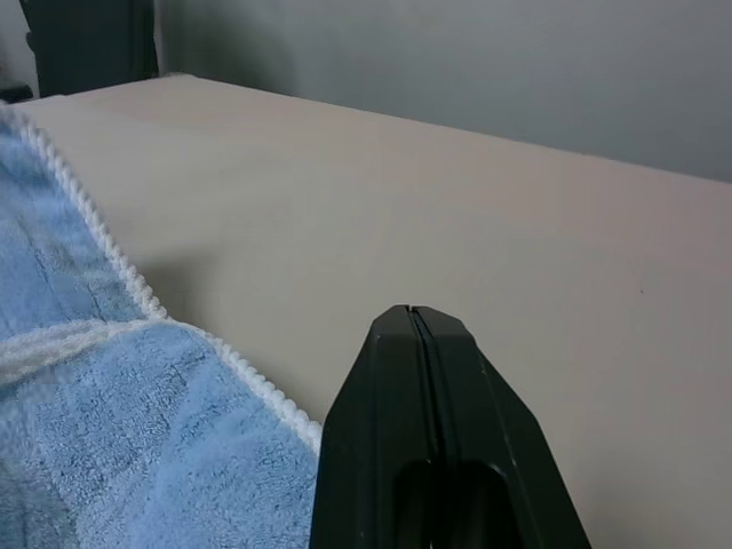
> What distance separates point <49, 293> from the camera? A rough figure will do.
Its depth is about 185 mm.
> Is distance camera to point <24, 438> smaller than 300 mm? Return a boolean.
true
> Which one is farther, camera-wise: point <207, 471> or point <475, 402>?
I'd go with point <207, 471>.
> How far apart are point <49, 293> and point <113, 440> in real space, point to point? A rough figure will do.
Around 85 mm, point to point.
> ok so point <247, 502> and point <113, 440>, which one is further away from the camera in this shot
Point <113, 440>, by depth.
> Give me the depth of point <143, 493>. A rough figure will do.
Maybe 124 mm.
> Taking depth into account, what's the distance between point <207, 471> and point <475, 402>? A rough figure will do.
roughly 89 mm
